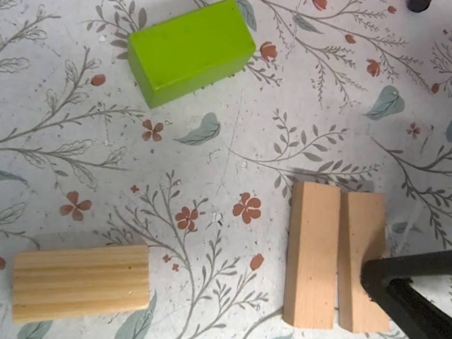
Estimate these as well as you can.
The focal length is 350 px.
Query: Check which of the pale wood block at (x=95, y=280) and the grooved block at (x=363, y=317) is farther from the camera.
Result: grooved block
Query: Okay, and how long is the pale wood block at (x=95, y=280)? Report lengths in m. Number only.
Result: 0.060
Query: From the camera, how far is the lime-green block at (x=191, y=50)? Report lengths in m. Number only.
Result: 0.177
